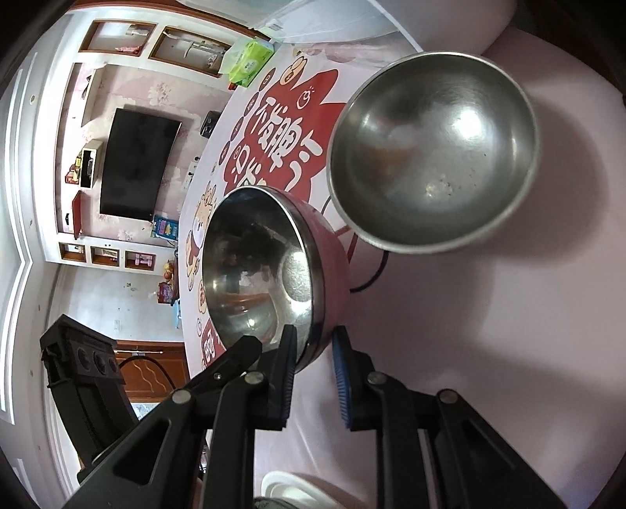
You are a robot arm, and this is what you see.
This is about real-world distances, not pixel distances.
the point at <438, 275> → the point at <395, 143> length:
8 cm.
the point at <438, 275> depth estimate:
13 cm.
range to the point at <184, 440>:
5 cm.
depth at the point at <395, 143>:
11 cm.
